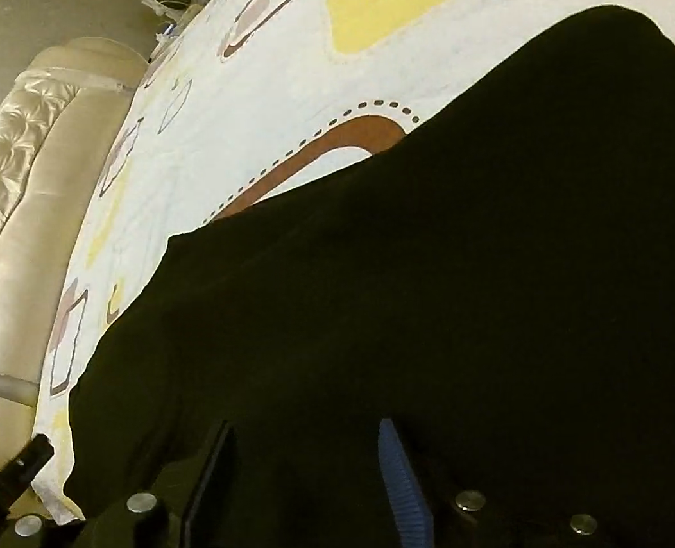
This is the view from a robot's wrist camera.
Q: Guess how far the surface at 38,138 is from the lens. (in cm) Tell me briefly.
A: Looks like 108.8 cm.
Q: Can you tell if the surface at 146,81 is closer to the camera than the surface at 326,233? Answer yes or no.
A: no
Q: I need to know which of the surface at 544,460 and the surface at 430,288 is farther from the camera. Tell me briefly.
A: The surface at 430,288 is more distant.
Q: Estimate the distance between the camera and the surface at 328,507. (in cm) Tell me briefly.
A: The depth is 11.4 cm.
